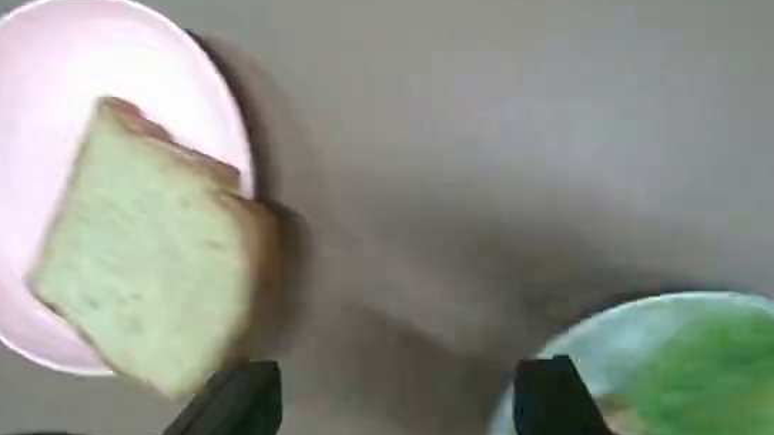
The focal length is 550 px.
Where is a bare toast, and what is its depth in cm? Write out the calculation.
Pixel: (144, 247)
Endpoints: (95, 351), (214, 160)
Apparent span = sqrt((214 - 95)^2 + (351 - 160)^2) = 225 px
Real span: about 11.2 cm
Distance from the camera = focal length * real span / apparent span = 550 * 11.2 / 225 = 27.4 cm
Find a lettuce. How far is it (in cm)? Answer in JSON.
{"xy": [753, 378], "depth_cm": 21.8}
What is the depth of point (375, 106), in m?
0.279
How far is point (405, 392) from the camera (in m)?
0.281
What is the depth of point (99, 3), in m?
0.285
